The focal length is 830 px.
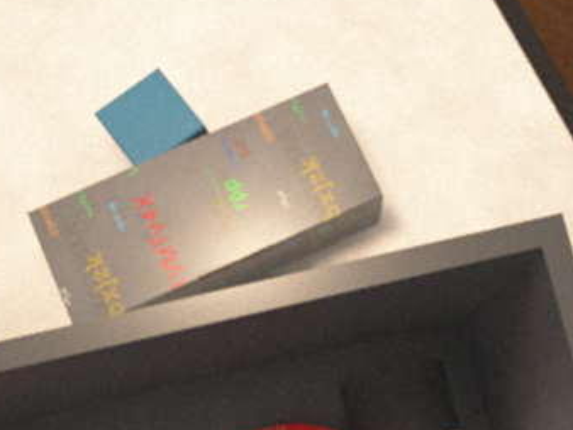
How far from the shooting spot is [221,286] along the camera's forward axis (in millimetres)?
488

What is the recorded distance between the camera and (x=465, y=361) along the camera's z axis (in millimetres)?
486

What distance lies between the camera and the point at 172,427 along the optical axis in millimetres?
490

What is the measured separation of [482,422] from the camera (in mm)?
476

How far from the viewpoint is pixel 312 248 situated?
496 mm

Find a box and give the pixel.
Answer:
(211,210)

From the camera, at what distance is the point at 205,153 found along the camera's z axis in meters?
0.46

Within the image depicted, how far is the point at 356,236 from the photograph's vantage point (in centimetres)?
51.2
